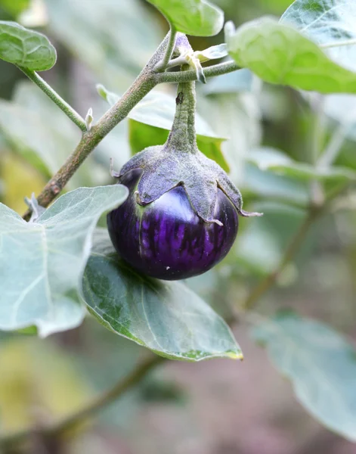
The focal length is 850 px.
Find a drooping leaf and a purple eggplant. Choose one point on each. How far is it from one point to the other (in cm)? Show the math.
Drooping leaf: at (153, 310), depth ≈ 40.3 cm
Purple eggplant: at (175, 205), depth ≈ 37.7 cm
Difference in the image plane ≈ 5.0 cm
Depth difference = 40.3 - 37.7 = 2.6 cm
Total distance = √(difference in the image plane² + depth difference²) = √(5.0² + 2.6²) = 5.6 cm
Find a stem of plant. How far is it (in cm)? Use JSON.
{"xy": [116, 119], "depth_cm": 37.9}
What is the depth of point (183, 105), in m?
0.388
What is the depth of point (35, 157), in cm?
53.9
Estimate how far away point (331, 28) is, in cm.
36.9
